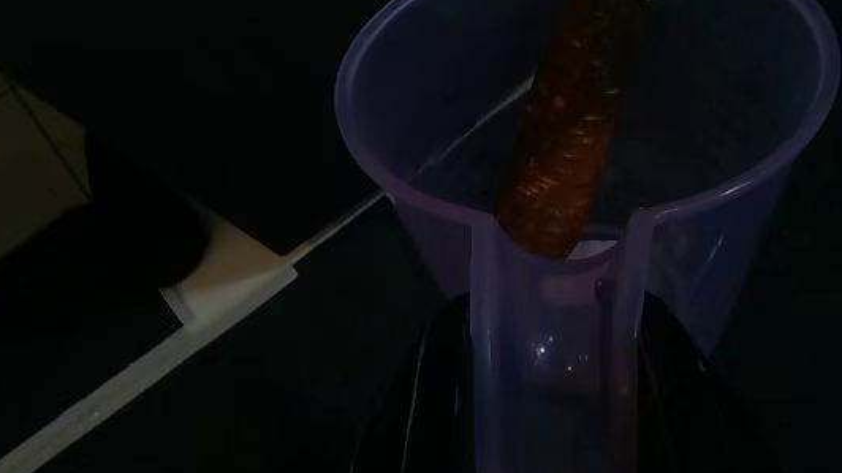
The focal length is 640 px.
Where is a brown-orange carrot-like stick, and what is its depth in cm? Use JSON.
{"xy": [548, 192], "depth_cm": 13.0}
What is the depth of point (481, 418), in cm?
8.6
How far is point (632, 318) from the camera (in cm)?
8.8
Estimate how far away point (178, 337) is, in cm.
62.3
